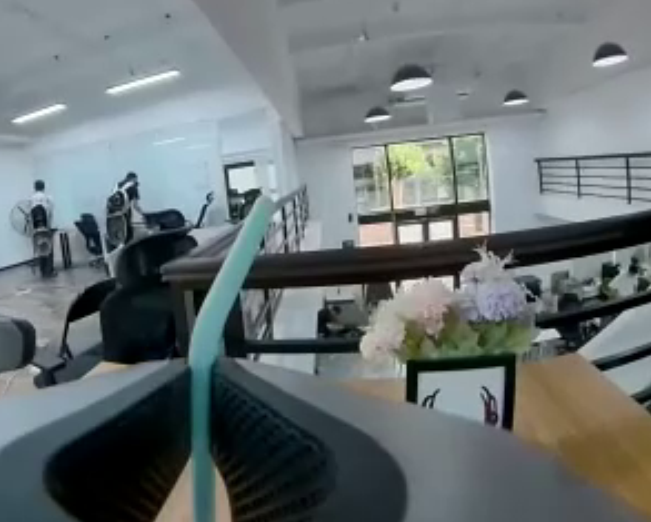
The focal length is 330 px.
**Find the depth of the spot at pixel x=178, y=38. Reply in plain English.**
In this image, the depth of the spot at pixel x=178, y=38 is roughly 3.82 m.

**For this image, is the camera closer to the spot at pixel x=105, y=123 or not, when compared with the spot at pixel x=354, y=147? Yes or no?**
yes

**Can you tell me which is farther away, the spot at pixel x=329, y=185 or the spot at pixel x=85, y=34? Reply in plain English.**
Of the spot at pixel x=329, y=185 and the spot at pixel x=85, y=34, the more distant from the viewpoint is the spot at pixel x=329, y=185.

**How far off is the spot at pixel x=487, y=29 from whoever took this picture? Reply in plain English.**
The spot at pixel x=487, y=29 sits 4.76 m from the camera.

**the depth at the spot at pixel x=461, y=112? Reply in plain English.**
The spot at pixel x=461, y=112 is at a depth of 6.36 m.

